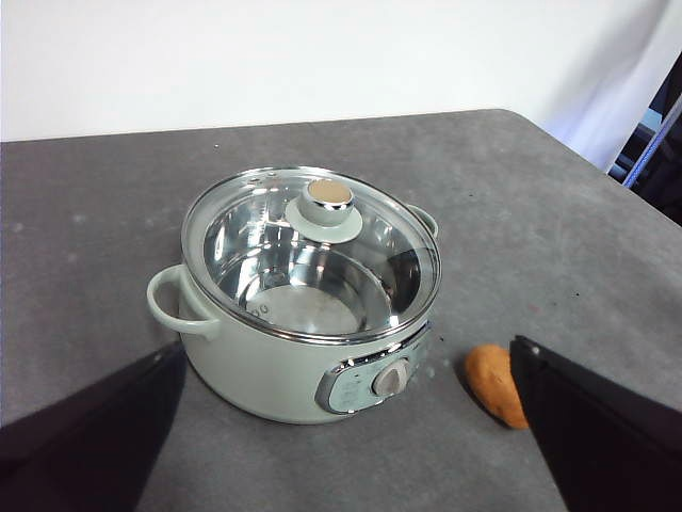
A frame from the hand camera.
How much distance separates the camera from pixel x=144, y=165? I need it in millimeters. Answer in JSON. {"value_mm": 718}
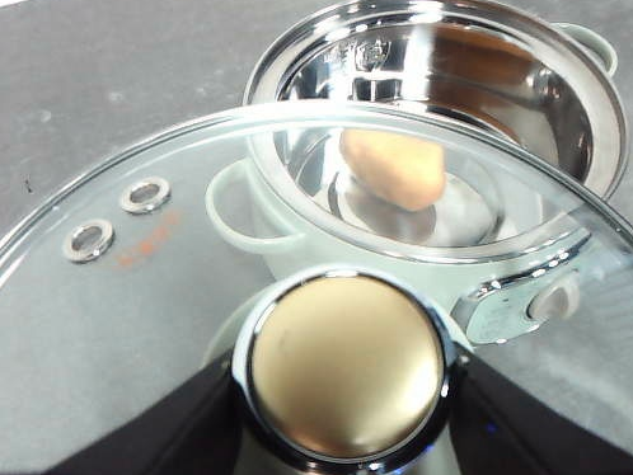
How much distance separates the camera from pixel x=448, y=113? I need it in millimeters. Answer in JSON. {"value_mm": 458}
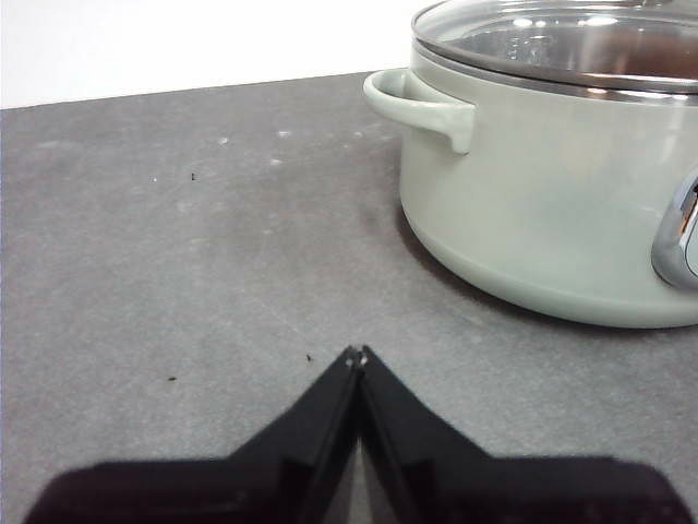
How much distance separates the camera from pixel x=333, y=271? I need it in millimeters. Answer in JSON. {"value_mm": 334}
